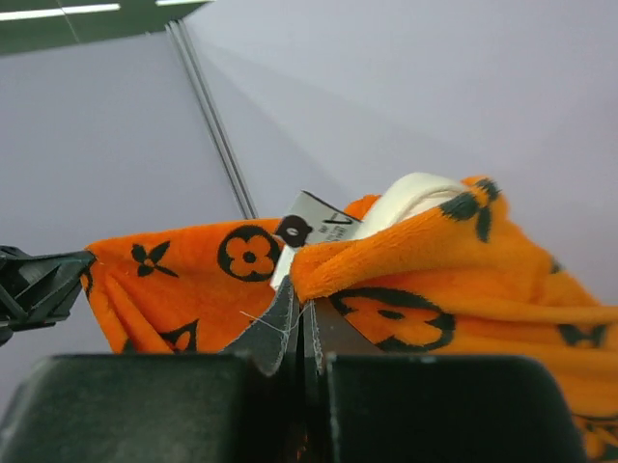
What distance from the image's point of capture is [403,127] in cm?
64.3

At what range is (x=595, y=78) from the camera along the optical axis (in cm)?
45.6

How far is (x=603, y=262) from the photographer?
554 mm

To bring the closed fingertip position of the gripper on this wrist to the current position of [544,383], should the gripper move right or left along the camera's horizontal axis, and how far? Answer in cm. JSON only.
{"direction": "right", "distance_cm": 2.3}

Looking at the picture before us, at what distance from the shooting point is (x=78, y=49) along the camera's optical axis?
2.382 feet

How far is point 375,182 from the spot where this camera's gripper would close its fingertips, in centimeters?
61.4

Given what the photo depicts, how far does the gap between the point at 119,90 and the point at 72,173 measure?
0.652ft

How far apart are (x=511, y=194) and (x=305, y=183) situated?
1.394ft

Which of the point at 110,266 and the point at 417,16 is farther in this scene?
the point at 417,16

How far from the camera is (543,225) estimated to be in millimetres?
580

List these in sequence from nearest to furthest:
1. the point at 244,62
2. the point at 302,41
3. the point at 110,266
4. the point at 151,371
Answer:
the point at 151,371
the point at 110,266
the point at 302,41
the point at 244,62

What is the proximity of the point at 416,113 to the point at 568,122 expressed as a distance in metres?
0.211

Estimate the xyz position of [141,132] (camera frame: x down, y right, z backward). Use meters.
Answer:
(-0.219, -0.363, -0.822)

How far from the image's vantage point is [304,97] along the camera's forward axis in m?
0.738

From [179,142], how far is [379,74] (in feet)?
1.633

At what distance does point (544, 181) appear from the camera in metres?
0.548

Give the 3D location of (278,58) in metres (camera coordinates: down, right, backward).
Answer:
(-0.337, -0.055, -0.728)

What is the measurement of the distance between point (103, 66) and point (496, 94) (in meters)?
0.733

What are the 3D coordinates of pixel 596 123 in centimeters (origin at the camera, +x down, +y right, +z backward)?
(-13.9, 37.0, -47.8)

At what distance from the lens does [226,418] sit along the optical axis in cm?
3.2

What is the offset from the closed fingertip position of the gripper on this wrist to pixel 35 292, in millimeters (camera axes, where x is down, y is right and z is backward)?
(38, -262, -214)

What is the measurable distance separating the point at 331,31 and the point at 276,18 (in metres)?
0.122

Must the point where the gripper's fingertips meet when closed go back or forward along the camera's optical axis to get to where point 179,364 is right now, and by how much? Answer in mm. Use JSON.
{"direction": "back", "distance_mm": 115}

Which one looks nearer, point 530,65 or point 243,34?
point 530,65

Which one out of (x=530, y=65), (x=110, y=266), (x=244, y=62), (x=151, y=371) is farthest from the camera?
(x=244, y=62)

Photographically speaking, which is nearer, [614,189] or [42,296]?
[42,296]

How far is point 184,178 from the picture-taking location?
2.951ft
